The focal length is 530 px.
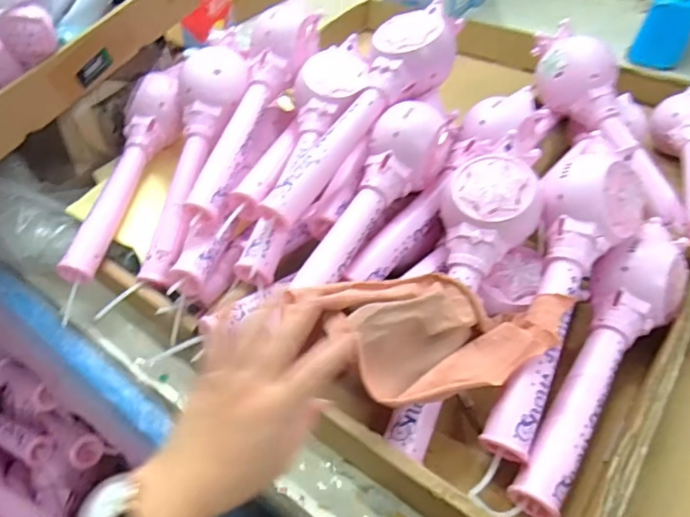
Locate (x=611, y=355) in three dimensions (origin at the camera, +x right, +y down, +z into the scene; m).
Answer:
(0.226, 0.083, 0.473)

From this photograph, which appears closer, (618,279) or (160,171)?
(618,279)

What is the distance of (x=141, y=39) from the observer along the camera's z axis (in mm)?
612

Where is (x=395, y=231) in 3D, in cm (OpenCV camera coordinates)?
(4.8, -2.6, 51.4)

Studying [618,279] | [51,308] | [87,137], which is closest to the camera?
[618,279]

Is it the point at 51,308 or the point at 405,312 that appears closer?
the point at 405,312

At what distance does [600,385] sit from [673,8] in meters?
0.722

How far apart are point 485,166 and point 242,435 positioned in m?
0.324

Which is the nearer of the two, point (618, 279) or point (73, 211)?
point (618, 279)

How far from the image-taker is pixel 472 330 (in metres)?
0.474

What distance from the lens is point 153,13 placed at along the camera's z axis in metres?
0.612

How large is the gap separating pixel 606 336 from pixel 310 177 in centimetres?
29.5

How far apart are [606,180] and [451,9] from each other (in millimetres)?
715

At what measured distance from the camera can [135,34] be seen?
1.980ft

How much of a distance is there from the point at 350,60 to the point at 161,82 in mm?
228

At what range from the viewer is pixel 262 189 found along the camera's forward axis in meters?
0.529

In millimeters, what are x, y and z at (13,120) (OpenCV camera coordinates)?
(-337, -141, 516)

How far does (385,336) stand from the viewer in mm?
434

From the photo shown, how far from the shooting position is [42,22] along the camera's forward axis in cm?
50.5

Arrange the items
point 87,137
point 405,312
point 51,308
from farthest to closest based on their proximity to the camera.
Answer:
point 87,137 > point 51,308 > point 405,312

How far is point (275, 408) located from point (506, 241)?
262 millimetres

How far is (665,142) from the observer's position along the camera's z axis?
701 mm

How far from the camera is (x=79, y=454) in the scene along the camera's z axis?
57.8 centimetres
